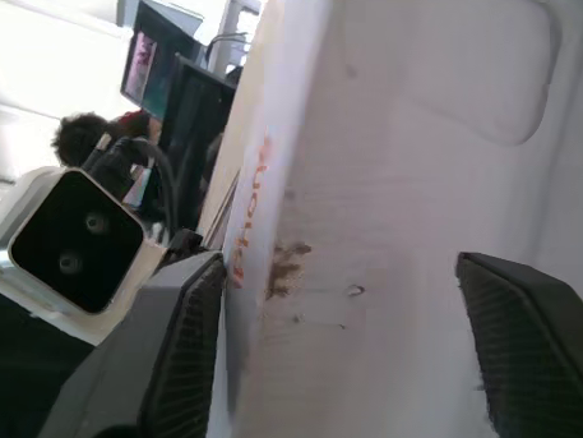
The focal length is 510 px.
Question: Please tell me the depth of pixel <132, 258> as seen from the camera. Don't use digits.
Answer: One hundred ninety-nine millimetres.

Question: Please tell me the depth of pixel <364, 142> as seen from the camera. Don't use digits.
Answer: One hundred four millimetres.

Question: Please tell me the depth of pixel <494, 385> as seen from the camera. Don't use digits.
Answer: Eighty-three millimetres.

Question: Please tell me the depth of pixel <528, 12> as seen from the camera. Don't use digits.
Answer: One hundred twenty millimetres.

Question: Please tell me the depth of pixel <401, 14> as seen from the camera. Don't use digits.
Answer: One hundred five millimetres.

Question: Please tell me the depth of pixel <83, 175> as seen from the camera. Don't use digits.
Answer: One hundred ninety-one millimetres.

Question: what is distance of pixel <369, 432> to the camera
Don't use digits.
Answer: One hundred seven millimetres.

